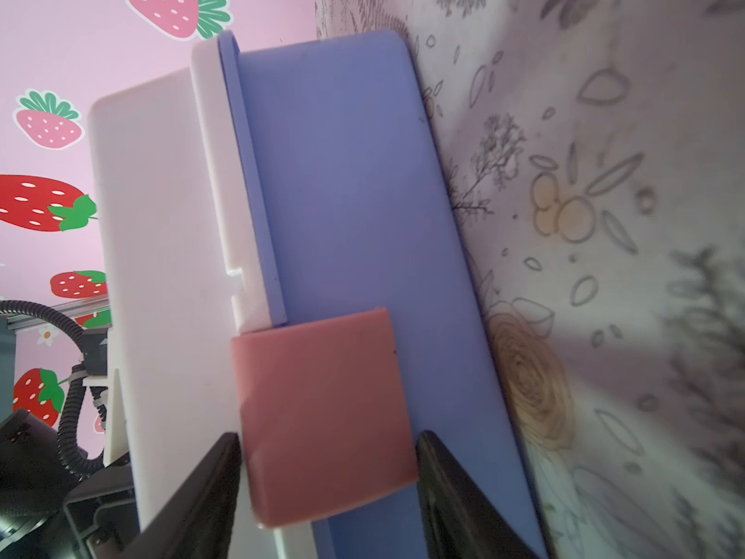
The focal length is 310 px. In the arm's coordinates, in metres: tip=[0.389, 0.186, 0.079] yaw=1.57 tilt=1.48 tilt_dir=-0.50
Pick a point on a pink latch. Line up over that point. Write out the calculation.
Pink latch: pixel (322, 387)
Where the gripper would land: (463, 422)
Gap right in the picture ≈ -0.020 m
Gap up in the picture ≈ 0.008 m
Picture right, in the arm's axes = (cos(yaw), sin(yaw)) = (cos(1.57), sin(1.57)) = (0.001, 1.000)
Picture up, in the arm's axes = (-sin(yaw), cos(yaw)) = (-1.000, 0.001)
Move = gap right × picture right + gap up × picture up = -0.020 × (0.001, 1.000) + 0.008 × (-1.000, 0.001) = (-0.008, -0.020) m
New position = tip + move = (0.389, 0.186) + (-0.008, -0.020) = (0.381, 0.166) m
Length of the move = √((-0.008)² + (-0.020)²) = 0.022 m
Lined up to begin with (within 0.02 m)? 0.022 ≥ 0.02, so no
